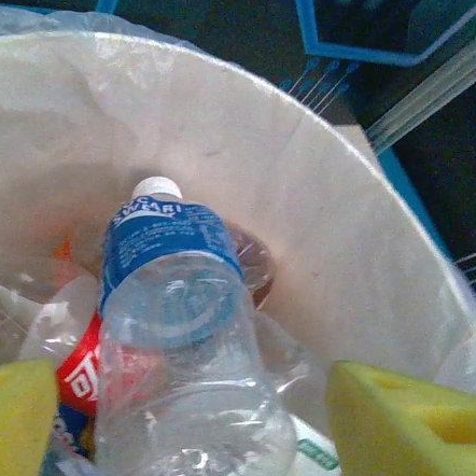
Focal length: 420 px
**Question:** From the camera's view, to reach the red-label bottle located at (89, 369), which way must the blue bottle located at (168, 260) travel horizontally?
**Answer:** left

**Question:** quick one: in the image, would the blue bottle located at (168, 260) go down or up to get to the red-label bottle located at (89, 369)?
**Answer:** down

